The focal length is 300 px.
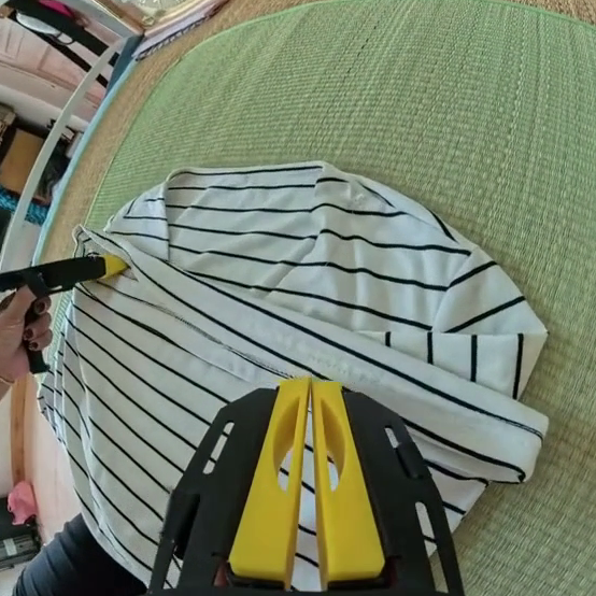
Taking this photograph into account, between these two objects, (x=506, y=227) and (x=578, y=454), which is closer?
(x=578, y=454)

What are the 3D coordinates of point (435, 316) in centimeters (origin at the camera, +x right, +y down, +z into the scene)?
(6.9, 0.7, 14.6)

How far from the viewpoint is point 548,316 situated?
12.6cm

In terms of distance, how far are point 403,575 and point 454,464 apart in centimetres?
9.1

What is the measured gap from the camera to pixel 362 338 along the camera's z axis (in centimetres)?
15.7

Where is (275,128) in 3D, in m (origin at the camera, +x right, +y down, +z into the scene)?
(-0.020, -0.153, 0.259)

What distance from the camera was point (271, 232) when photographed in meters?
0.220

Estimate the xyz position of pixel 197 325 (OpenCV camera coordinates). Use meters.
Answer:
(-0.074, 0.018, 0.218)

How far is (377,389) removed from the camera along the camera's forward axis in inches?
5.64

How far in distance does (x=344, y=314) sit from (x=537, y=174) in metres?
0.151

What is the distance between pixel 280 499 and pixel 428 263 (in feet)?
0.451

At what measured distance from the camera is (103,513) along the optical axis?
0.173 metres

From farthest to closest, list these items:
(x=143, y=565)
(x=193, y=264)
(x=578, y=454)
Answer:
(x=193, y=264)
(x=143, y=565)
(x=578, y=454)

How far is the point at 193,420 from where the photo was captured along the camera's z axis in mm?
189

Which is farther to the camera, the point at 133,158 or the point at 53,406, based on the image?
the point at 133,158

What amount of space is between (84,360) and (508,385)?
360 mm

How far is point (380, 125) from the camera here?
0.207 m

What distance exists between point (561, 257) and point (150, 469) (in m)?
0.300

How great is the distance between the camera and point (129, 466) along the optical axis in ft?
0.621

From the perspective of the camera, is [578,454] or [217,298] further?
[217,298]

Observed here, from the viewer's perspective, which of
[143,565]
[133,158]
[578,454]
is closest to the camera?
[578,454]

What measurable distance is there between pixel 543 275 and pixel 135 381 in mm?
296

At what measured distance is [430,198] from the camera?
0.176 m
